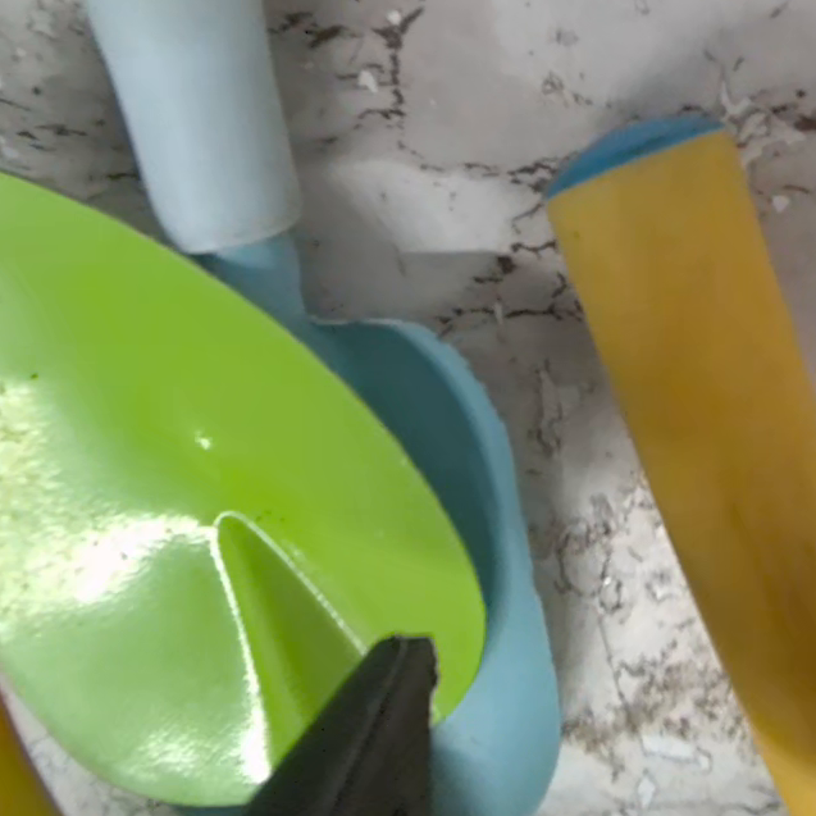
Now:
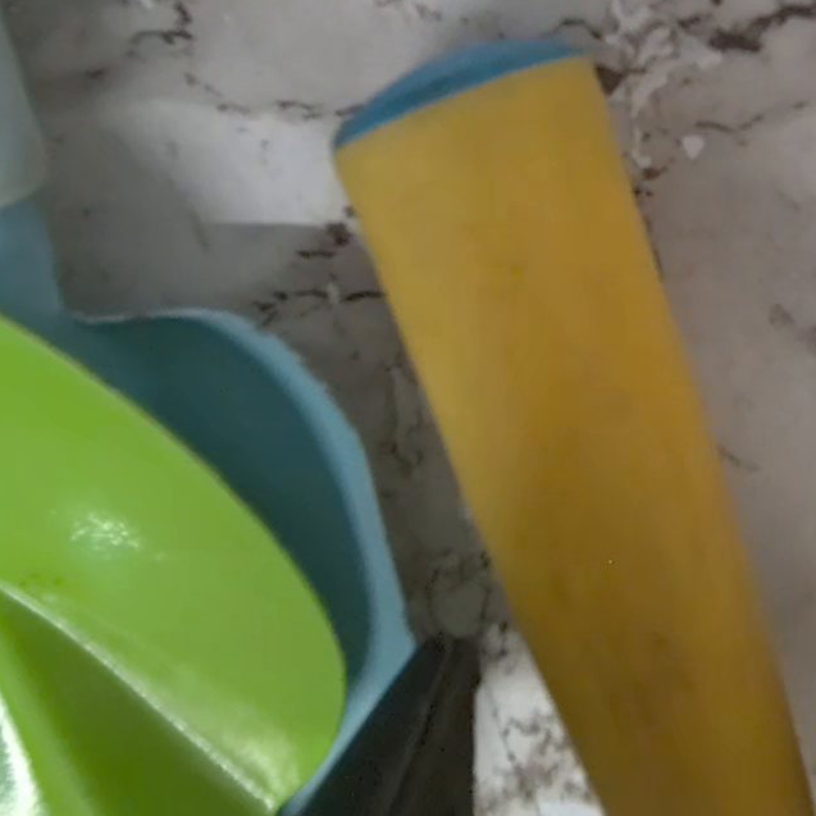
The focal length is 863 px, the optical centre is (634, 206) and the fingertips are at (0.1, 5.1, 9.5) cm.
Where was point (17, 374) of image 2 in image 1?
[274, 361]
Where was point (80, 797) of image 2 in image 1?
[285, 688]
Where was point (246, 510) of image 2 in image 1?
[422, 481]
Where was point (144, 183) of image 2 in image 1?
[359, 223]
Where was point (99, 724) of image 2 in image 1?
[301, 635]
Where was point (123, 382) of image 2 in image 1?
[343, 373]
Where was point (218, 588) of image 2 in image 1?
[395, 540]
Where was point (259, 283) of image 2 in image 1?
[442, 301]
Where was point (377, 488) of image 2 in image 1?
[518, 469]
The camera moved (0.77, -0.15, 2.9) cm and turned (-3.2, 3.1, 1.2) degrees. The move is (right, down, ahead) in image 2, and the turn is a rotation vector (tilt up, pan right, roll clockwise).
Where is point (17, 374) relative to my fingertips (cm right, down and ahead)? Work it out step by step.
In image 1: (274, 361)
Lens distortion: small
Without the rotation = (274, 361) rotated by (3.2, -3.1, -1.2) degrees = (224, 323)
Disparity in x = 224 - 17 = 207 px
Pixels from centre = 224 - 634 = -410 px
Depth = (focal length * move right - pixels from centre * move ahead) / disparity = (863 * 0.77 - (-410) * 2.9) / 207 = (664.51 - (-1189)) / 207 = 1853.51 / 207 = 9.0 cm
Right of the camera ≈ -6.5 cm
Down from the camera ≈ 1.6 cm
Offset = (right, down, depth) - fingertips = (-6.5, 1.6, 9.0) - (0.1, 5.1, 9.5) = (-6.6, -3.5, -0.5) cm
If I closed now, would that point be between the fingertips? no
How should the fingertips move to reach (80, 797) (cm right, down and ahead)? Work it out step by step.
In image 1: (285, 688)
Lens distortion: small
Without the rotation = (285, 688) rotated by (3.2, -3.1, -1.2) degrees = (250, 644)
Disparity in x = 250 - 80 = 170 px
Pixels from centre = 250 - 634 = -384 px
Depth = (focal length * move right - pixels from centre * move ahead) / disparity = (863 * 0.77 - (-384) * 2.9) / 170 = (664.51 - (-1113.6)) / 170 = 1778.11 / 170 = 10.5 cm
Right of the camera ≈ -6.8 cm
Down from the camera ≈ 6.7 cm
Offset = (right, down, depth) - fingertips = (-6.8, 6.7, 10.5) - (0.1, 5.1, 9.5) = (-6.9, 1.6, 1.0) cm
If I closed now, would that point be between the fingertips? no
